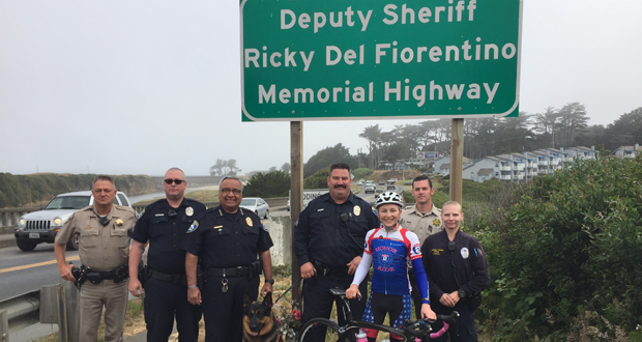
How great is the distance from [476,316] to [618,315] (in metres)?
1.97

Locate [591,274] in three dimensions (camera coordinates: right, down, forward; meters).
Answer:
(2.45, 0.93, 3.19)

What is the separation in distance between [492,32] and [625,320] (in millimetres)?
2615

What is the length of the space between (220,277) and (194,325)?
2.30 feet

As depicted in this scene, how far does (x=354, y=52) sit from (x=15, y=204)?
3069 centimetres

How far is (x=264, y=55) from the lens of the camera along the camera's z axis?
3.49 meters

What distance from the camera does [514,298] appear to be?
4055 millimetres

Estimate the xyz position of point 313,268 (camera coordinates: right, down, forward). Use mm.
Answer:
(-70, 880, 3166)

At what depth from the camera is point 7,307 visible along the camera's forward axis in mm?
3135

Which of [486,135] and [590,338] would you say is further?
[486,135]

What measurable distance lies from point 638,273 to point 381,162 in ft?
231

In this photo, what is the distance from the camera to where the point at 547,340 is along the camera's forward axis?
332 cm

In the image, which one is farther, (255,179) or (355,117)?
(255,179)

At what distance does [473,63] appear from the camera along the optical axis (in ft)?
10.6

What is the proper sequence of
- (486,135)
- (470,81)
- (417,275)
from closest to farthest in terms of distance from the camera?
(417,275)
(470,81)
(486,135)

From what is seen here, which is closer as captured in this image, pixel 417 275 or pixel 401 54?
pixel 417 275

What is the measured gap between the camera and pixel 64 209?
11469mm

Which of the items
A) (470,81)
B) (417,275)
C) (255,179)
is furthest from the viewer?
(255,179)

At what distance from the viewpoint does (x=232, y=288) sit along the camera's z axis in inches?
124

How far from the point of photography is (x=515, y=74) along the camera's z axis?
3.18 meters

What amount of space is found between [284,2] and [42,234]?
1174 cm

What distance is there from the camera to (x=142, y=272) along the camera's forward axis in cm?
337

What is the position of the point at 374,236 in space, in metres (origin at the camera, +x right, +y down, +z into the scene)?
(0.44, 0.54, 2.89)
